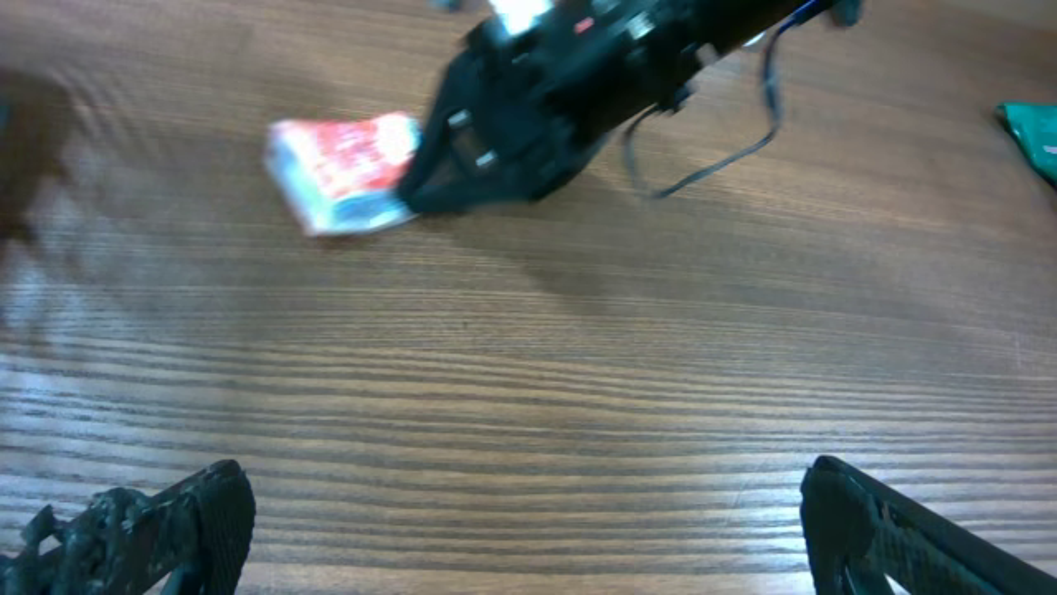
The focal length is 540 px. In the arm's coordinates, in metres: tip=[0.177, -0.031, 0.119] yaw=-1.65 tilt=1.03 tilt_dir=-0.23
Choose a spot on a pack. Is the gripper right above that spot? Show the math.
Pack: at (342, 169)
Going straight down, the gripper lands at: (440, 562)
Gap right in the image ~ -0.066 m
Gap up in the image ~ 0.164 m
Image right, in the arm's axes = (cos(yaw), sin(yaw)) = (cos(-1.65), sin(-1.65)) = (-0.079, -0.997)
Image up, in the arm's axes = (-sin(yaw), cos(yaw)) = (0.997, -0.079)
Move = gap right * image right + gap up * image up = -0.066 * (-0.079, -0.997) + 0.164 * (0.997, -0.079) = (0.169, 0.053) m
New position = tip + move = (0.177, -0.031) + (0.169, 0.053) = (0.346, 0.022) m
Length of the move = sqrt(0.169**2 + 0.053**2) = 0.177 m
Lined up (within 0.02 m)? 0.177 >= 0.02, so no
